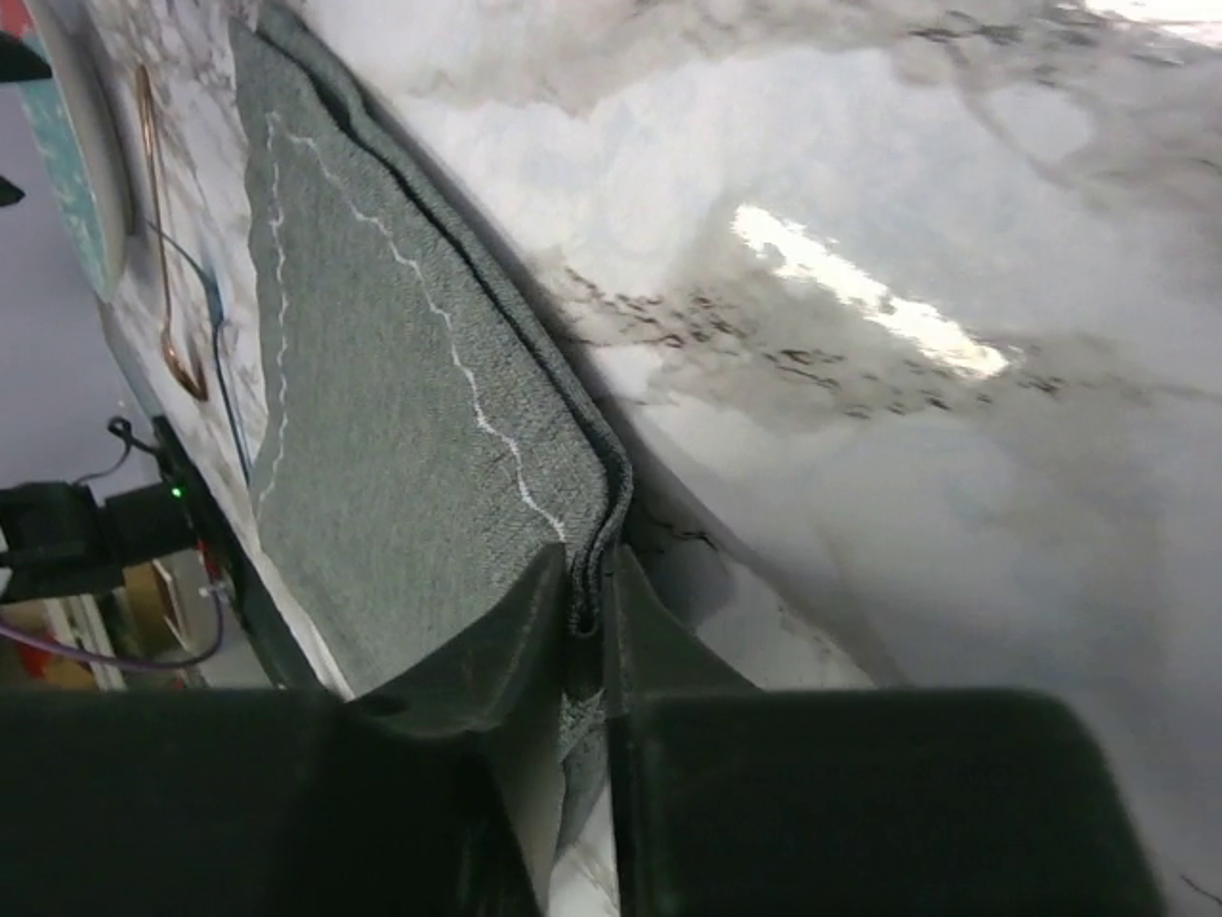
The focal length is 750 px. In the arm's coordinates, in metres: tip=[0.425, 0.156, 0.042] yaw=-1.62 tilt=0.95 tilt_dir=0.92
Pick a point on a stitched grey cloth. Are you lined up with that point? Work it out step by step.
Stitched grey cloth: at (440, 447)
Going straight down, the gripper lands at: (675, 522)
Error right in the image: about -0.096 m
Error up in the image: about -0.009 m (measured in the arm's xy plane; from this camera angle, the point appears above the landing spot)
Image right, in the arm's axes = (cos(yaw), sin(yaw)) = (cos(-1.62), sin(-1.62)) = (-0.049, -0.999)
Image up, in the arm's axes = (-sin(yaw), cos(yaw)) = (0.999, -0.049)
Move = error right * image right + error up * image up = -0.096 * (-0.049, -0.999) + (-0.009) * (0.999, -0.049) = (-0.004, 0.096) m
New position = tip + move = (0.425, 0.156) + (-0.004, 0.096) = (0.421, 0.252) m
Length of the move = sqrt((-0.004)^2 + 0.096^2) = 0.096 m
Lined up (within 0.02 m)? 0.096 >= 0.02, so no
